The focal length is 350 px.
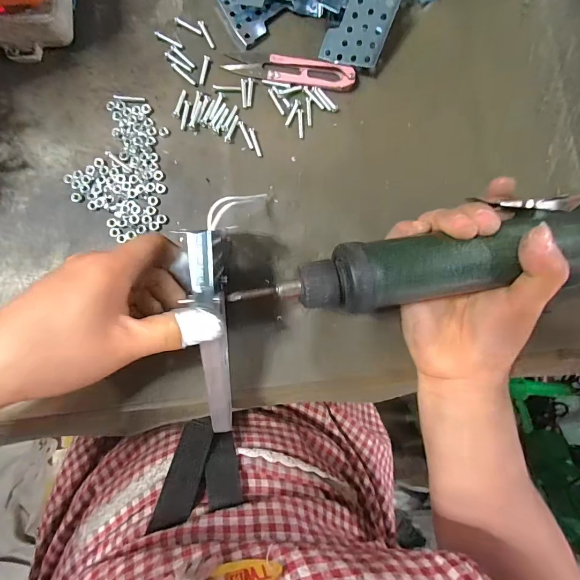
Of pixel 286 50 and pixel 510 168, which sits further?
pixel 510 168

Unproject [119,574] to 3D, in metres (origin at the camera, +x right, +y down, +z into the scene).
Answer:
(-0.093, 0.152, 0.192)

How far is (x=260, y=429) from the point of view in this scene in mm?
325

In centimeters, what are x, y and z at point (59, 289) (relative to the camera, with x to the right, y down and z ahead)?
(-10.7, 0.0, 15.3)

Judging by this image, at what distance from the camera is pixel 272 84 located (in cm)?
26.5

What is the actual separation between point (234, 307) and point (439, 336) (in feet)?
0.459

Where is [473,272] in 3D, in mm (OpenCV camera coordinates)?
(103, -11, 208)

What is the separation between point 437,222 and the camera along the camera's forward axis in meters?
0.217

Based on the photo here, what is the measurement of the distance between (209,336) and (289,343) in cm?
9.5

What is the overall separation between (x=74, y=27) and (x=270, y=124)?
0.168 meters

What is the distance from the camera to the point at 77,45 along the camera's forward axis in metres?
0.243

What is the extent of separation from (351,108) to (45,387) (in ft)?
0.916

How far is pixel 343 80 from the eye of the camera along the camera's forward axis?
270 millimetres

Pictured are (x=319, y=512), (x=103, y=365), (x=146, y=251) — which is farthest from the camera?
(x=319, y=512)

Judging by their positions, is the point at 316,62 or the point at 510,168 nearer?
the point at 316,62

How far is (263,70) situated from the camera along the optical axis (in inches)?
10.38

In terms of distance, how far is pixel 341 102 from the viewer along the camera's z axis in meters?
0.276

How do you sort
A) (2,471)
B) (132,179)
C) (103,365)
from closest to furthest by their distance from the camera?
1. (103,365)
2. (132,179)
3. (2,471)

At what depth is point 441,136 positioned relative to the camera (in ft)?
0.969

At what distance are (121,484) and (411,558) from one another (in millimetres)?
216

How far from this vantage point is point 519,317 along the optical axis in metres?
0.215

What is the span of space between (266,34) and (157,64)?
90mm

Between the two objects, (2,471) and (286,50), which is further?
(2,471)
